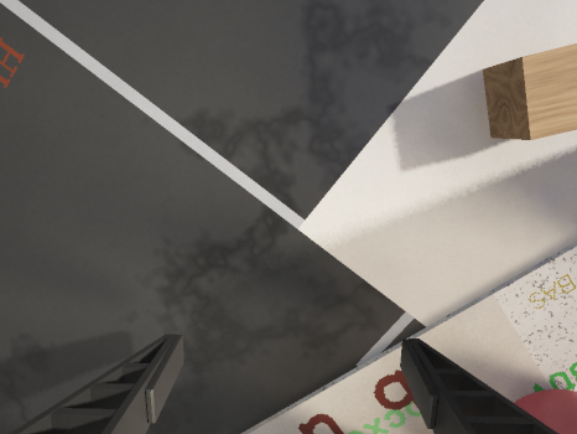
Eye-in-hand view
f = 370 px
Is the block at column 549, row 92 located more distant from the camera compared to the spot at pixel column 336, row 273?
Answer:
no
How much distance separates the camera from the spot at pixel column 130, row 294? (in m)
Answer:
Roughly 0.125 m.
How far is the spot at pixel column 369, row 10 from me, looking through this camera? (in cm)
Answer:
It's 10.2 cm away.
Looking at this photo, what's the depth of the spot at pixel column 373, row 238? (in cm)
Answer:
That's 11.7 cm.
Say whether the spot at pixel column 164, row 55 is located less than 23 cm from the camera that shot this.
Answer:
yes
